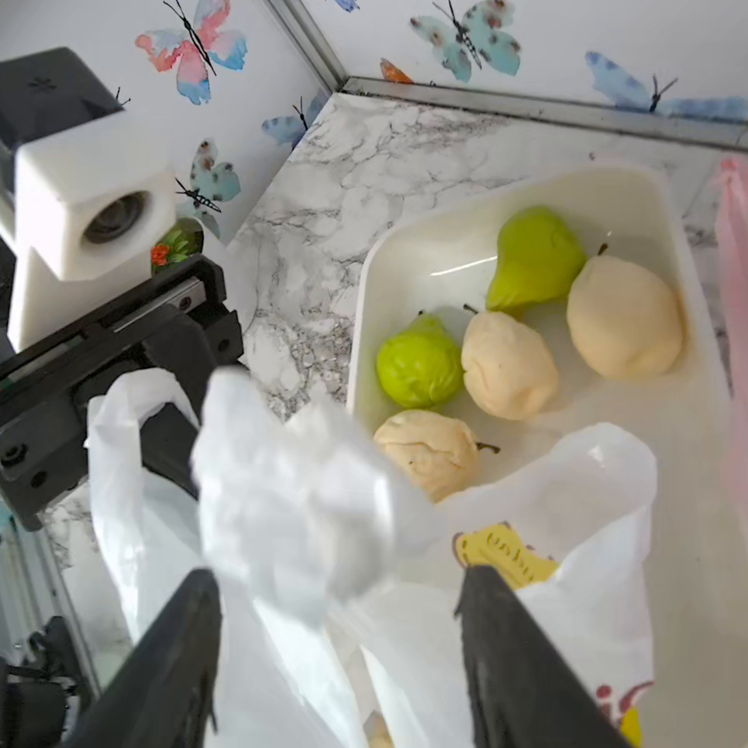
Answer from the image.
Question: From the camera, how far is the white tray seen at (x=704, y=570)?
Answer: about 313 mm

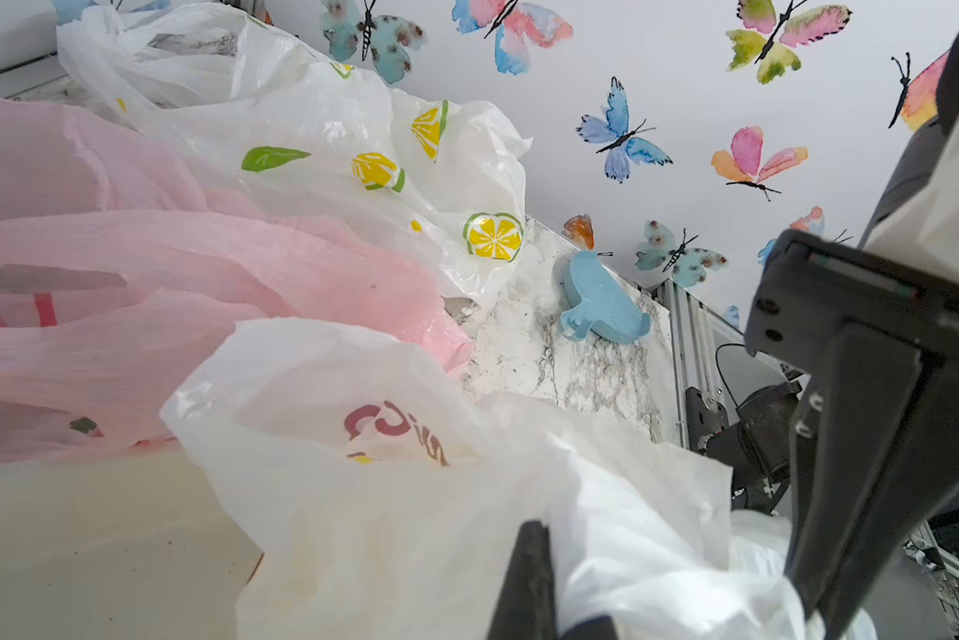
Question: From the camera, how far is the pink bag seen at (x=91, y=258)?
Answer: about 189 mm

